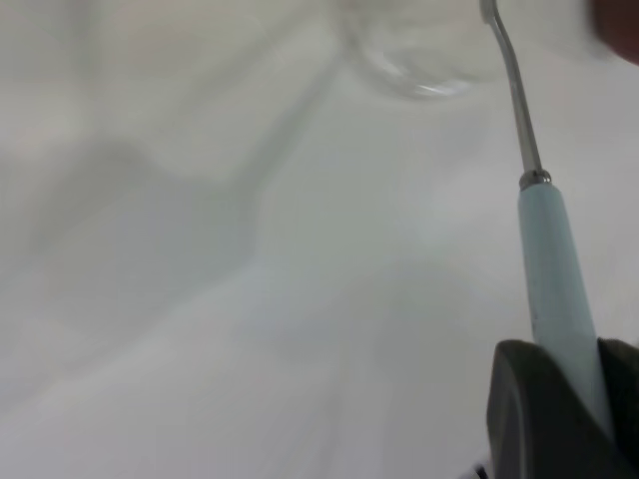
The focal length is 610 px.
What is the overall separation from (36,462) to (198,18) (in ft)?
0.40

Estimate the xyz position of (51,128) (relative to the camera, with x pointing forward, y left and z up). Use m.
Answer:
(0.133, 0.059, 0.026)

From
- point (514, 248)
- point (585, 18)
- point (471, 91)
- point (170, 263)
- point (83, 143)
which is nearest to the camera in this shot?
point (83, 143)

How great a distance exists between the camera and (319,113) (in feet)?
0.61

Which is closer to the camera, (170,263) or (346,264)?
(170,263)

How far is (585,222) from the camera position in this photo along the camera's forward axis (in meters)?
0.36

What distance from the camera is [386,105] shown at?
20.5 centimetres

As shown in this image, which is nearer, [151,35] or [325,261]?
[151,35]

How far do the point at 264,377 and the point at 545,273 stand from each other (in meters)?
0.12

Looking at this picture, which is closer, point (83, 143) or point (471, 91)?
point (83, 143)

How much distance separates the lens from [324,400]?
0.24m

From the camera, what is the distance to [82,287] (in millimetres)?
152

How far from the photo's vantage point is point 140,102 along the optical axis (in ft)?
0.47

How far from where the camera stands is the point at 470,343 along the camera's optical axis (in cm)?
31.3

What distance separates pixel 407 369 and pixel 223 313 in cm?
11.9

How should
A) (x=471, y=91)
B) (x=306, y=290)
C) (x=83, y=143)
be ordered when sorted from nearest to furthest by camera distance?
(x=83, y=143)
(x=306, y=290)
(x=471, y=91)

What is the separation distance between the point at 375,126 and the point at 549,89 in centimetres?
11.4

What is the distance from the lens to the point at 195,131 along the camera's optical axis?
158 mm

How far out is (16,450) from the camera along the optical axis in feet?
0.51

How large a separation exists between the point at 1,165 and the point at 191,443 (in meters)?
0.11

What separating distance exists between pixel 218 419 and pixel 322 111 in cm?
10.6

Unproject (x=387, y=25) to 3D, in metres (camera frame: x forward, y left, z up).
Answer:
(0.191, -0.019, 0.069)

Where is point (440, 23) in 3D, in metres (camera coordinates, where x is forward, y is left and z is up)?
(0.208, -0.039, 0.075)
